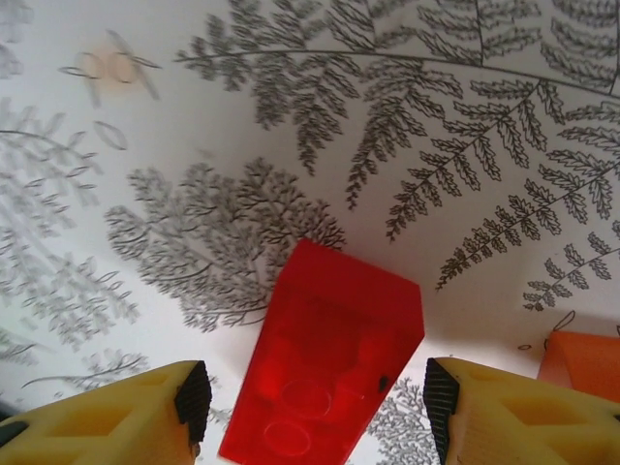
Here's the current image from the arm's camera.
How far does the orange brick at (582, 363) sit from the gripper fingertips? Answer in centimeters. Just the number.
6.2
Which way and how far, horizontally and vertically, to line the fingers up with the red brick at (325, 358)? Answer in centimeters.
0.1 to the right / 1.2 up
